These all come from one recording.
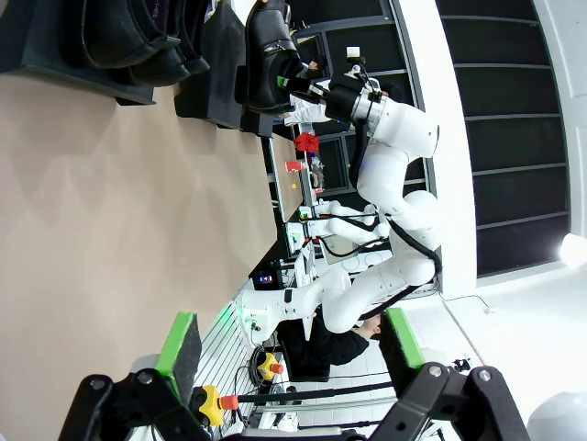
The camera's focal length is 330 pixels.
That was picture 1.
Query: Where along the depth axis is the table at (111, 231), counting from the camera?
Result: approximately 36 cm
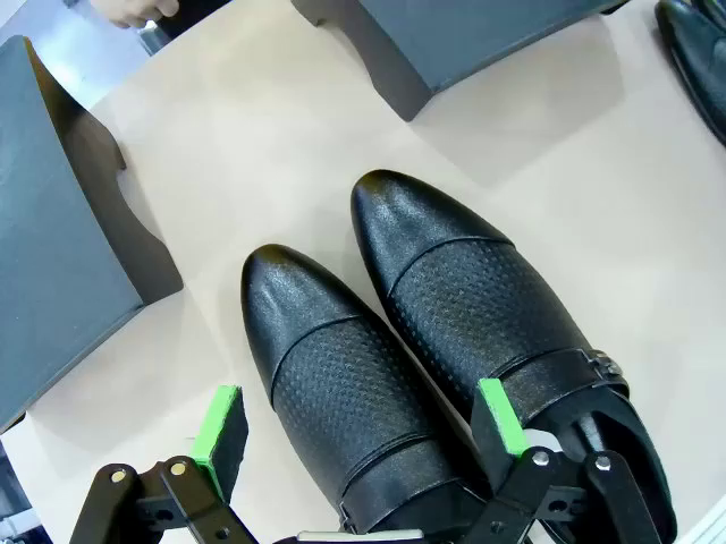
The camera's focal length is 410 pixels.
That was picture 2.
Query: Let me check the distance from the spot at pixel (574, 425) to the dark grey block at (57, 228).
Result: approximately 29 cm
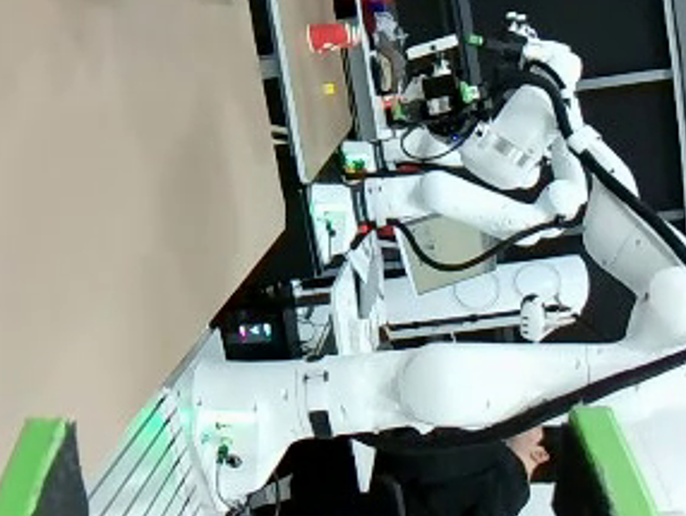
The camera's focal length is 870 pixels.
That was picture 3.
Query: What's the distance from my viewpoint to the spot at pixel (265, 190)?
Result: approximately 121 cm
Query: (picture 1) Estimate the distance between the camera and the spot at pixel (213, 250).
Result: approximately 66 cm
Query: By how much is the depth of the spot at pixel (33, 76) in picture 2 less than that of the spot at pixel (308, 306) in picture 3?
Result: 249 cm
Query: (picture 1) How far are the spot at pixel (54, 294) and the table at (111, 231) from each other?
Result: approximately 12 cm
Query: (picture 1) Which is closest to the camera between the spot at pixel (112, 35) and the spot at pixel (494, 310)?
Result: the spot at pixel (112, 35)
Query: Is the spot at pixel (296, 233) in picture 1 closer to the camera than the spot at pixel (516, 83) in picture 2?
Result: nope
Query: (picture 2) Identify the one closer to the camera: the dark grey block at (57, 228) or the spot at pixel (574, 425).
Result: the spot at pixel (574, 425)
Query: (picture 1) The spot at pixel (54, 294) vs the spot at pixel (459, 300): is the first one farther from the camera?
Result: nope
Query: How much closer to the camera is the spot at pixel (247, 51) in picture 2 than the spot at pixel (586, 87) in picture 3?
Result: 465 cm
